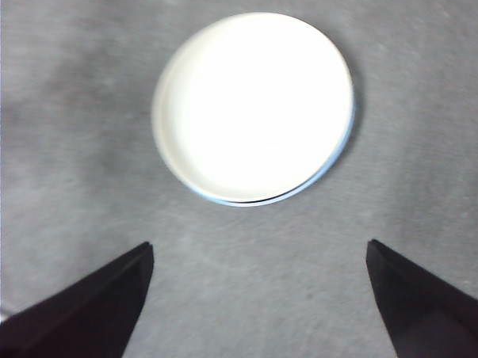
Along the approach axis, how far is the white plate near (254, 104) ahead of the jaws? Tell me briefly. 0.286 meters ahead.
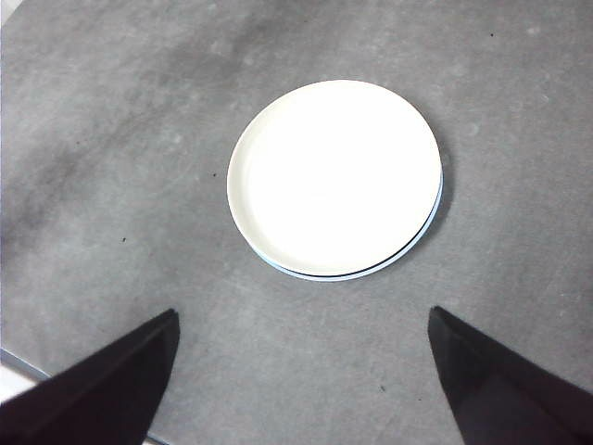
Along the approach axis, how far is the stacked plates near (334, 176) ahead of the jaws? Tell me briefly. 0.309 meters ahead.
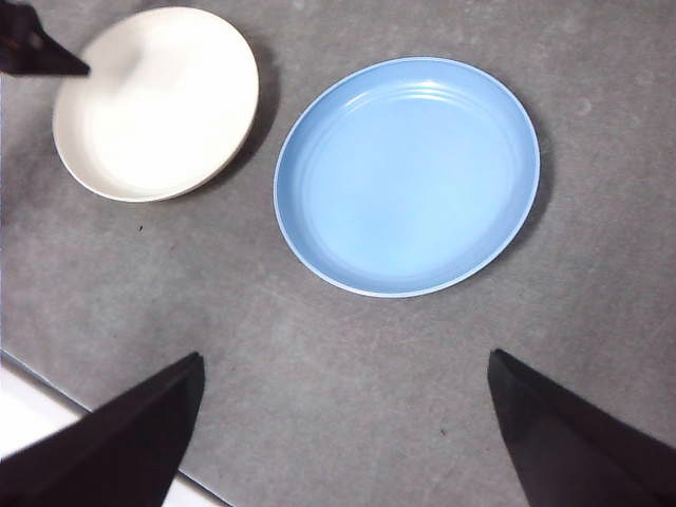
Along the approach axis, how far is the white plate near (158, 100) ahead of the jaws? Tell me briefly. 0.399 meters ahead.
